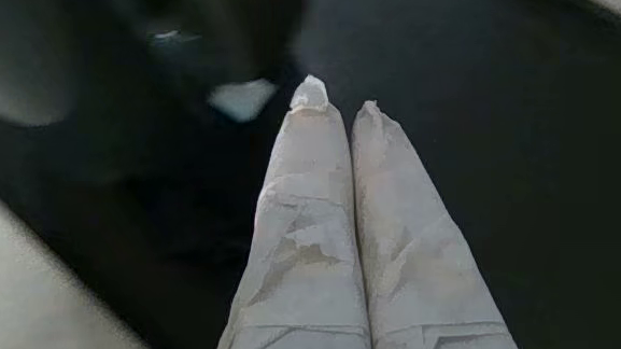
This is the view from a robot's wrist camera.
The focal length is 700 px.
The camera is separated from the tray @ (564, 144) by 29.7 cm.
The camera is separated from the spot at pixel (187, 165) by 30.3 cm.
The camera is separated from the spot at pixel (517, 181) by 29.5 cm.
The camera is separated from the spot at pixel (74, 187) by 31.2 cm.
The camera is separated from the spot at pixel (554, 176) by 29.3 cm.
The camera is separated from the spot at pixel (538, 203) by 29.0 cm.
